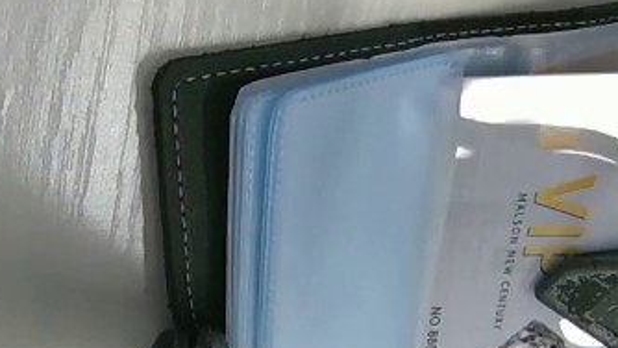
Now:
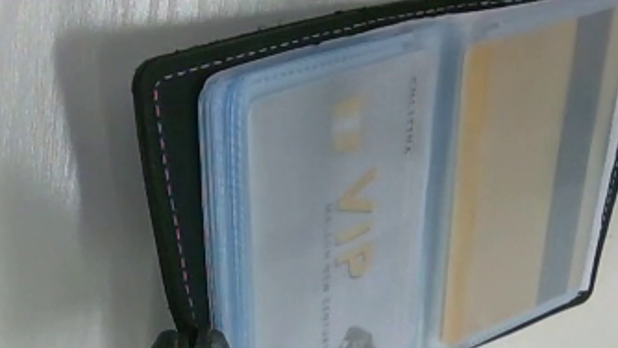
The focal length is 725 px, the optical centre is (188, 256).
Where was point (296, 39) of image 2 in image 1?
[343, 51]
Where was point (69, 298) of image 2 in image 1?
[75, 327]
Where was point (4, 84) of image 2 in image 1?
[18, 86]
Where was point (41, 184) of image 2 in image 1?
[52, 200]
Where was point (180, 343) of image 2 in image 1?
on the gripper
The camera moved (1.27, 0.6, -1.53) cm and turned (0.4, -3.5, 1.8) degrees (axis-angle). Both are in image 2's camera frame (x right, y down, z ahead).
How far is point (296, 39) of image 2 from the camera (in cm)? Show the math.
Match in image 1: (343, 51)
Lens distortion: small
With the camera's turn undone = (343, 51) rotated by (-0.4, 3.5, -1.8) degrees = (383, 48)
Shift in x = 383 − 296 = 87 px
Pixels from centre = 383 − 188 = 195 px
Depth = (focal length × move right − pixels from centre × move ahead) / shift = (725 × 1.27 − 195 × (-1.53)) / 87 = (920.75 − (-298.35)) / 87 = 1219.1 / 87 = 14.0 cm
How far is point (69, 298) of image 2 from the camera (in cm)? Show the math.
Match in image 1: (75, 327)
Lens distortion: small
With the camera's turn undone = (75, 327) rotated by (-0.4, 3.5, -1.8) degrees = (122, 334)
Shift in x = 122 − 69 = 53 px
Pixels from centre = 122 − 188 = -66 px
Depth = (focal length × move right − pixels from centre × move ahead) / shift = (725 × 1.27 − (-66) × (-1.53)) / 53 = (920.75 − 100.98) / 53 = 819.77 / 53 = 15.5 cm
